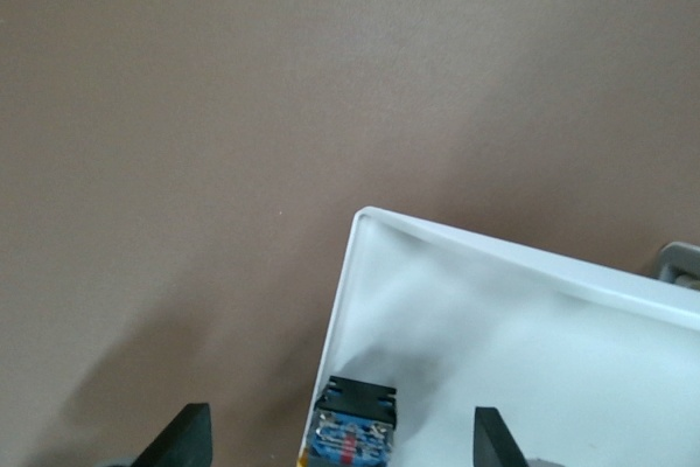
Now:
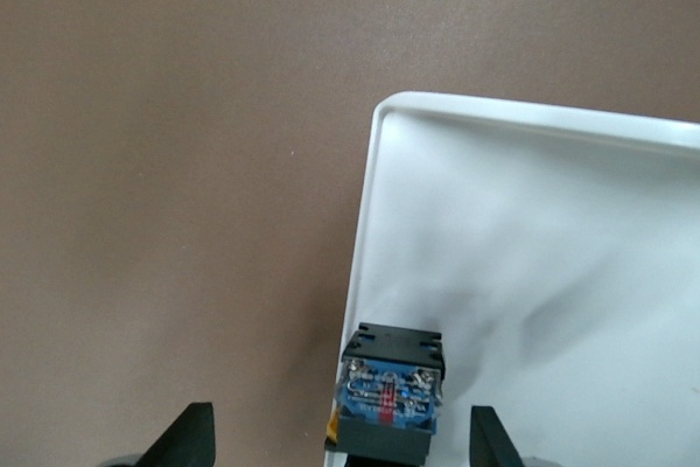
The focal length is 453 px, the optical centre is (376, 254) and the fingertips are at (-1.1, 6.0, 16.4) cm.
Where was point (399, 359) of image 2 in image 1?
[361, 413]
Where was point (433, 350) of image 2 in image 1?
[388, 406]
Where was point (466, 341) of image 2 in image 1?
[415, 396]
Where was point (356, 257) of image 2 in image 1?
[332, 323]
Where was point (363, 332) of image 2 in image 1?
[333, 385]
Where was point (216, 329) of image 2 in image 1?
[200, 356]
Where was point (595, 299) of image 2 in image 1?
[517, 373]
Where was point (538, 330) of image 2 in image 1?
[472, 393]
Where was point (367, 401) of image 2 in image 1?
[332, 445]
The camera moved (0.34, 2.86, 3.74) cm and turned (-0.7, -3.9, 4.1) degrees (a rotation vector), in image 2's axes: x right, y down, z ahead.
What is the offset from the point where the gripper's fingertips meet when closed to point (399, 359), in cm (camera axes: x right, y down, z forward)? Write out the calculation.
Match in image 1: (361, 413)
Lens distortion: small
Corrected for the turn = (361, 413) rotated by (0.7, 3.9, -4.1) degrees = (403, 407)
Shift in y = 407 - 359 = 48 px
Pixels from centre = 407 - 254 = 153 px
Depth = (focal length * move down - pixels from centre * move ahead) / shift = (453 * 2.86 - 153 * 3.74) / 48 = (1295.58 - 572.22) / 48 = 723.36 / 48 = 15.1 cm
Right of the camera = (x - centre x) * depth / focal length = (399 - 376) * 15.1 / 453 = 0.8 cm
Down from the camera = (y - centre y) * depth / focal length = (359 - 254) * 15.1 / 453 = 3.5 cm
From the fingertips = (right, down, depth) - fingertips = (0.8, 3.5, 15.1) - (-1.1, 6.0, 16.4) = (1.9, -2.5, -1.3) cm
Between the fingers? no
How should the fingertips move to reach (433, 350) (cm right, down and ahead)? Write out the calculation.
Match in image 1: (388, 406)
Lens distortion: small
Corrected for the turn = (388, 406) rotated by (0.7, 3.9, -4.1) degrees = (429, 398)
Shift in y = 398 - 350 = 48 px
Pixels from centre = 398 - 254 = 144 px
Depth = (focal length * move down - pixels from centre * move ahead) / shift = (453 * 2.86 - 144 * 3.74) / 48 = (1295.58 - 538.56) / 48 = 757.02 / 48 = 15.8 cm
Right of the camera = (x - centre x) * depth / focal length = (433 - 376) * 15.8 / 453 = 2.0 cm
Down from the camera = (y - centre y) * depth / focal length = (350 - 254) * 15.8 / 453 = 3.3 cm
From the fingertips = (right, down, depth) - fingertips = (2.0, 3.3, 15.8) - (-1.1, 6.0, 16.4) = (3.1, -2.7, -0.6) cm
Between the fingers? no
